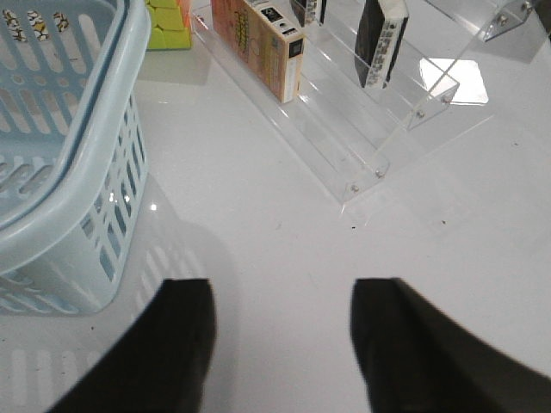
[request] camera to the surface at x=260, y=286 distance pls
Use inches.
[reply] Around 14.6 in.
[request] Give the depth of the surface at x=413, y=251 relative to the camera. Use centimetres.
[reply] I'd say 39.6 cm.
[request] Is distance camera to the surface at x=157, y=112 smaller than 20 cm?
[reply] no
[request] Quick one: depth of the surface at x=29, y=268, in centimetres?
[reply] 23.4 cm.
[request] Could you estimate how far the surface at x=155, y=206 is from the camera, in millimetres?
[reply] 409 mm from the camera.
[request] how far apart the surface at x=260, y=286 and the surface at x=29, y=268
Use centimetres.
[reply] Around 18.8 cm, point to point.
